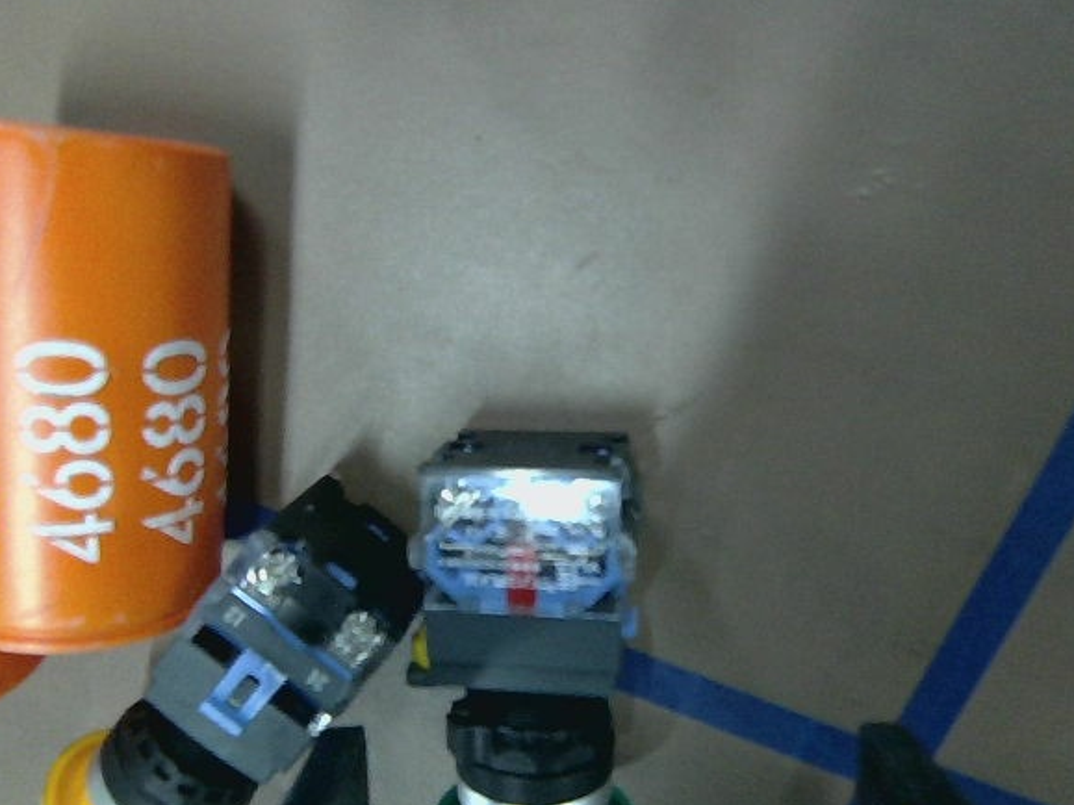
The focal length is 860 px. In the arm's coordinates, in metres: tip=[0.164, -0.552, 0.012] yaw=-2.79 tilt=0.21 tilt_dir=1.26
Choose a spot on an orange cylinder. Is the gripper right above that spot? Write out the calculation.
Orange cylinder: pixel (89, 234)
Going straight down, the gripper lands at: (616, 739)
Error right in the picture ≈ -0.075 m
Error up in the picture ≈ 0.095 m
Picture right, in the arm's axes = (cos(yaw), sin(yaw)) = (cos(-2.79), sin(-2.79)) = (-0.939, -0.344)
Picture up, in the arm's axes = (-sin(yaw), cos(yaw)) = (0.344, -0.939)
Move = error right · picture right + error up · picture up = -0.075 · (-0.939, -0.344) + 0.095 · (0.344, -0.939) = (0.103, -0.063) m
Goal = tip + move = (0.164, -0.552) + (0.103, -0.063) = (0.267, -0.615) m
Length of the move = √(0.103² + (-0.063)²) = 0.121 m
Lined up (within 0.02 m)? 0.121 ≥ 0.02, so no
